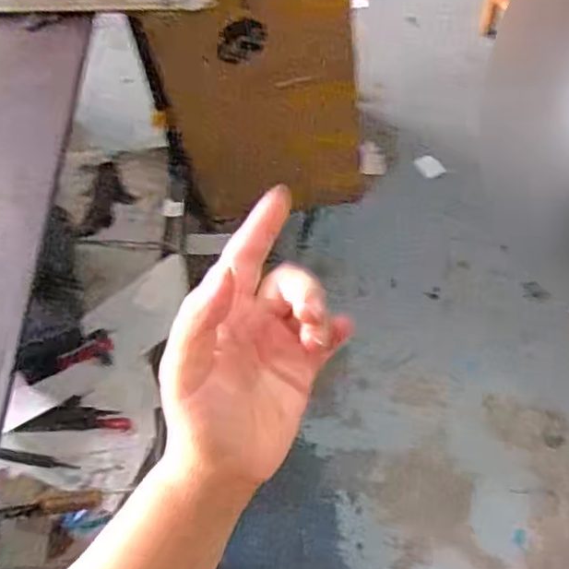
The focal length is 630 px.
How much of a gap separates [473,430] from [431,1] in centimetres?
157.2

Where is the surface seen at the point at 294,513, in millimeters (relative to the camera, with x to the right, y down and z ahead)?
(21, 463, 1233)

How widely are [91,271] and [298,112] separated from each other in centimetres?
57.4

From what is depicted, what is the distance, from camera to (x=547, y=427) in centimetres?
130.1

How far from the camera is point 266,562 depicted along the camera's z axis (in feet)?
3.865

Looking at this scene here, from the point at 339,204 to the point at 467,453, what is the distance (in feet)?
2.342

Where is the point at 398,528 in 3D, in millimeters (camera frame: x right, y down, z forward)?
(232, 497, 1219)

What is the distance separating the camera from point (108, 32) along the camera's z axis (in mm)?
2020

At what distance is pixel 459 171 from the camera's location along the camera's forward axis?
5.724ft

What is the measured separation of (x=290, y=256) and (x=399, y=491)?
2.175ft

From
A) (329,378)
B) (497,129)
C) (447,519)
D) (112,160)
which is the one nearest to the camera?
(447,519)

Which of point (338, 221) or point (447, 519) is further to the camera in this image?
point (338, 221)

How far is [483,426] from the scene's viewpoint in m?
1.339

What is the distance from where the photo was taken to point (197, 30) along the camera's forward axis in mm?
1323

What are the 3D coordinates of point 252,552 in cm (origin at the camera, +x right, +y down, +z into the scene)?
(-6.3, 52.1, 118.0)

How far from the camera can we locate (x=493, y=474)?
1.300m

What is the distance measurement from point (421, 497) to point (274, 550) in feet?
1.045

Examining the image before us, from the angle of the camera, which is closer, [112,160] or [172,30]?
[172,30]

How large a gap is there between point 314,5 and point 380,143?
535 millimetres

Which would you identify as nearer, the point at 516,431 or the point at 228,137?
the point at 516,431

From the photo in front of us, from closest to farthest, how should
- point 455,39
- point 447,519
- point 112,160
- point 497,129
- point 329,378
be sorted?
1. point 447,519
2. point 329,378
3. point 112,160
4. point 497,129
5. point 455,39

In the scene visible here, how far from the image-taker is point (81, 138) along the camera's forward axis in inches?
79.15

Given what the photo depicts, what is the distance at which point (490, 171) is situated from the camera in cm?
172.6
